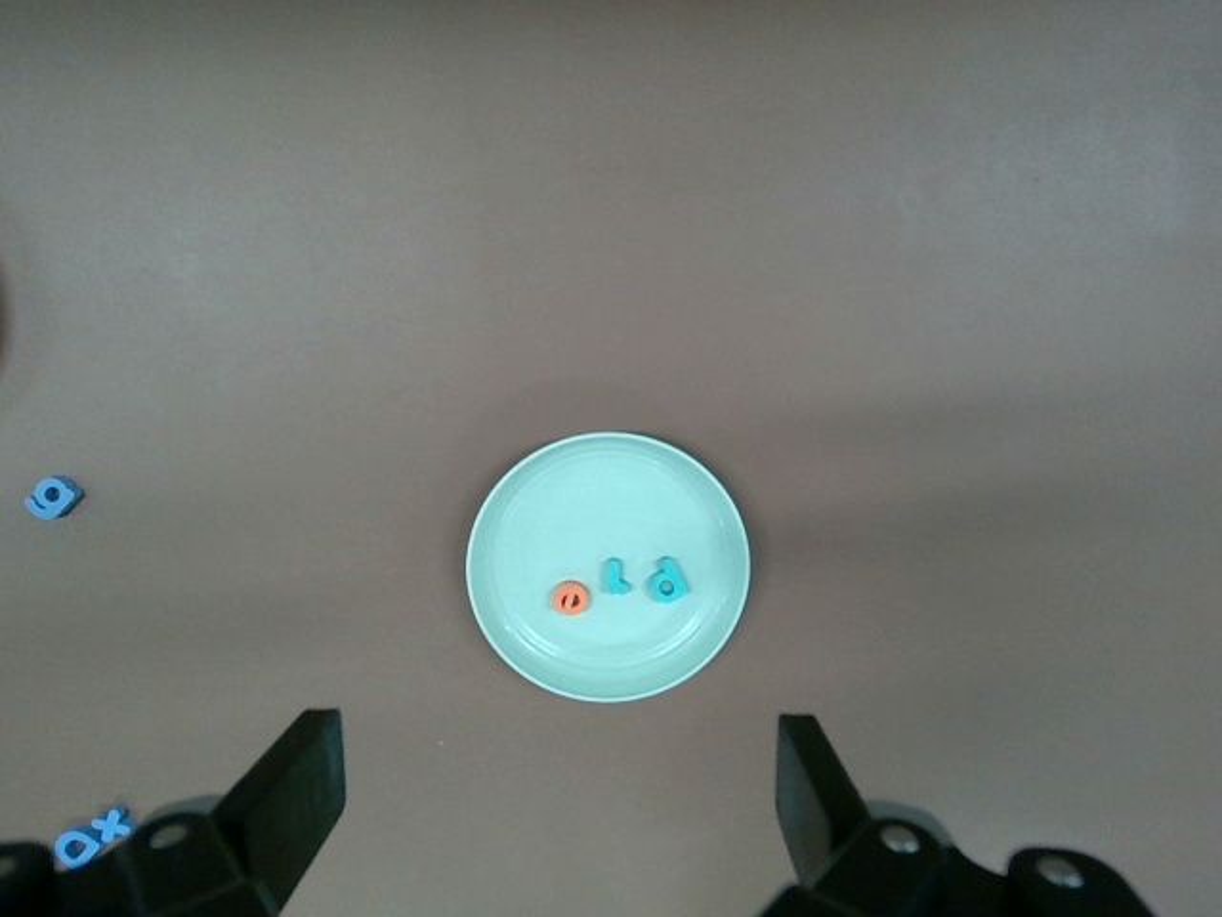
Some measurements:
Measured across, the blue plate located at (617, 514) comes to 200 mm.
The camera sees the blue plate located at (617, 514) at a depth of 530 mm.
